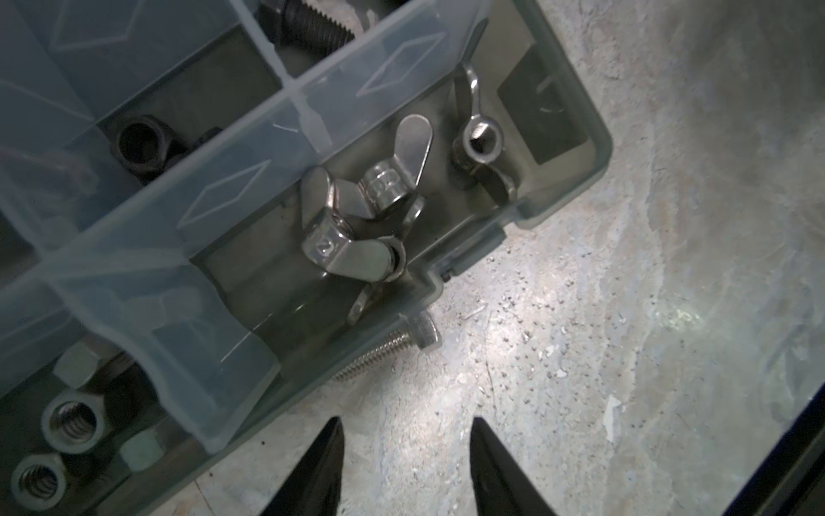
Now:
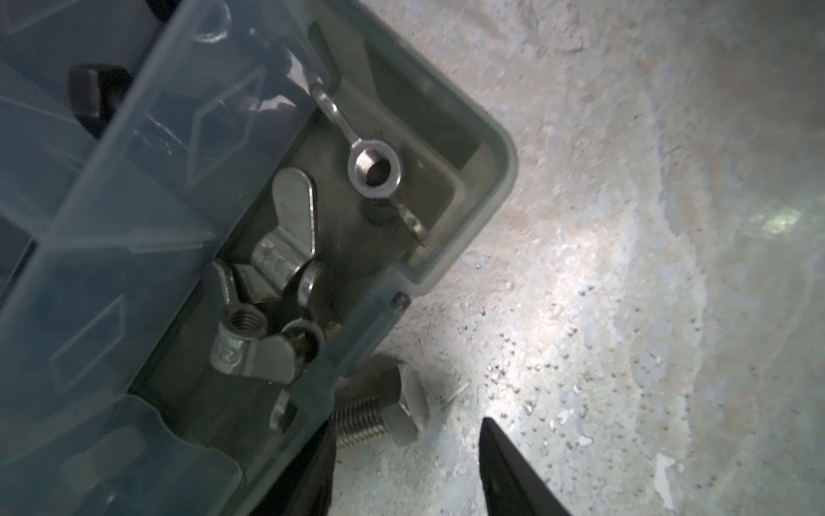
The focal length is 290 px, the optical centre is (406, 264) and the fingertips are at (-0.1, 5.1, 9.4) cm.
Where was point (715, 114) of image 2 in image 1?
[689, 153]
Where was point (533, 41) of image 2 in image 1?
[587, 60]
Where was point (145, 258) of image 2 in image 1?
[293, 138]
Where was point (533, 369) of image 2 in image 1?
[535, 306]
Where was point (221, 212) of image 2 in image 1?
[347, 129]
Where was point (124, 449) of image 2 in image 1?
[188, 305]
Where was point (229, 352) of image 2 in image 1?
[328, 242]
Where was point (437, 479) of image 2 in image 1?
[440, 384]
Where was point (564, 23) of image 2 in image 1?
[610, 56]
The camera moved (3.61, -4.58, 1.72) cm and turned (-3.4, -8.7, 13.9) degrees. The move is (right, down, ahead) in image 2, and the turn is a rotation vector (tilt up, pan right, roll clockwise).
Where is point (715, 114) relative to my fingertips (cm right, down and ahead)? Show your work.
Same point in image 1: (689, 153)
Lens distortion: small
Without the rotation = (689, 153) rotated by (3.4, 8.7, -13.9) degrees = (755, 24)
Parallax in y = 24 - 114 = -90 px
Pixels from centre = 24 - 264 = -240 px
Depth = (focal length * move down - pixels from centre * move ahead) / parallax = (290 * (-4.58) - (-240) * 1.72) / (-90) = (-1328.2 - (-412.8)) / (-90) = -915.4 / (-90) = 10.2 cm
Right of the camera: about 10.9 cm
Down from the camera: about -5.0 cm
Offset = (right, down, depth) - fingertips = (10.9, -5.0, 10.2) - (-0.1, 5.1, 9.4) = (11.0, -10.1, 0.8) cm
Would closing now pinch that exact spot? no
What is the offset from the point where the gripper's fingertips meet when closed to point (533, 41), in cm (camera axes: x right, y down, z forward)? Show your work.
Same point in image 1: (587, 60)
Lens distortion: small
Without the rotation = (587, 60) rotated by (3.4, 8.7, -13.9) degrees = (598, -41)
Parallax in y = -41 - 41 = -82 px
Pixels from centre = -41 - 264 = -305 px
Depth = (focal length * move down - pixels from centre * move ahead) / parallax = (290 * (-4.58) - (-305) * 1.72) / (-82) = (-1328.2 - (-524.6)) / (-82) = -803.6 / (-82) = 9.8 cm
Right of the camera: about 4.3 cm
Down from the camera: about -7.1 cm
Offset = (right, down, depth) - fingertips = (4.3, -7.1, 9.8) - (-0.1, 5.1, 9.4) = (4.4, -12.2, 0.4) cm
Would closing now pinch that exact spot? no
